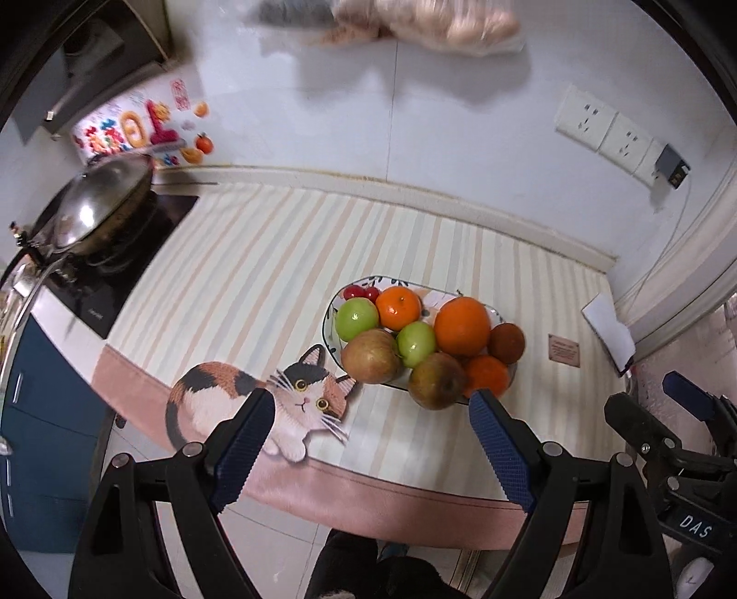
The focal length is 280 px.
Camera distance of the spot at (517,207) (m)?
0.478
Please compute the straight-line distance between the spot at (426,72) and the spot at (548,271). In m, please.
0.432
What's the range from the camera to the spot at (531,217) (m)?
0.485
